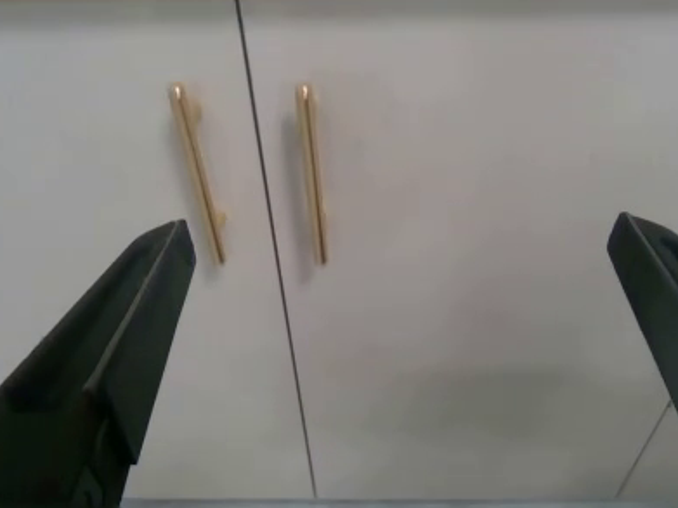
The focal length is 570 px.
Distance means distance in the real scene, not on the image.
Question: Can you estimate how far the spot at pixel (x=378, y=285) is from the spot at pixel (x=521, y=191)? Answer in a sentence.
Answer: The distance from the spot at pixel (x=521, y=191) to the spot at pixel (x=378, y=285) is 143mm.

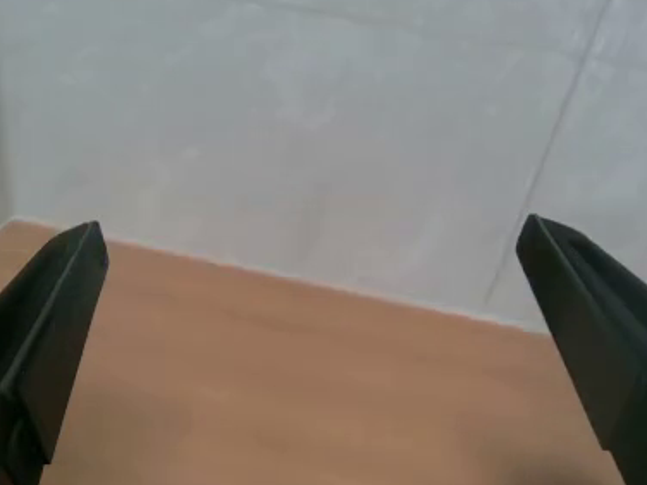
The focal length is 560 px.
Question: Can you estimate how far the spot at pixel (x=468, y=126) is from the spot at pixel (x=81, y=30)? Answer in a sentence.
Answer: The distance from the spot at pixel (x=81, y=30) to the spot at pixel (x=468, y=126) is 545mm.

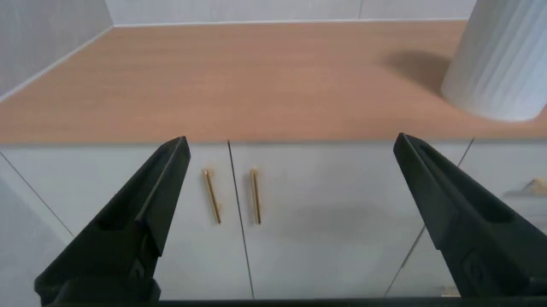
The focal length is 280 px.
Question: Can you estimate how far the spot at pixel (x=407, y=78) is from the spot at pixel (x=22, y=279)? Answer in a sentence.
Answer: The distance from the spot at pixel (x=22, y=279) to the spot at pixel (x=407, y=78) is 889mm.

